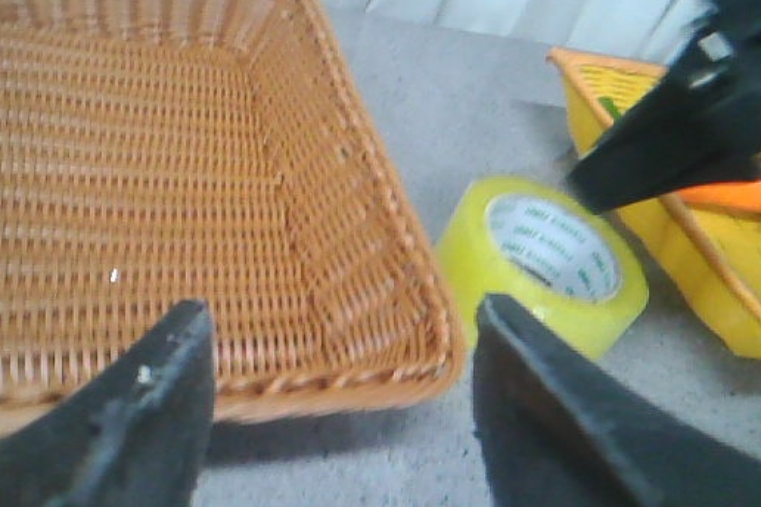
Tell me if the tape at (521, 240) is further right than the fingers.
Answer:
Yes.
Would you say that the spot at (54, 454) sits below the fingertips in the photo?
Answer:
Yes.
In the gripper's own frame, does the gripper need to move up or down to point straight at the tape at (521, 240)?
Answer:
Shift down.
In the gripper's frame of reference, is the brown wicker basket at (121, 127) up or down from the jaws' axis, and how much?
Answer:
Move the gripper 47 millimeters down.
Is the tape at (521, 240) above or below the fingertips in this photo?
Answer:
The tape at (521, 240) appears above the fingertips in the photo.
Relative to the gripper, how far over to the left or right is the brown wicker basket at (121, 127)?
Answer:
About 121 millimeters left, I think.
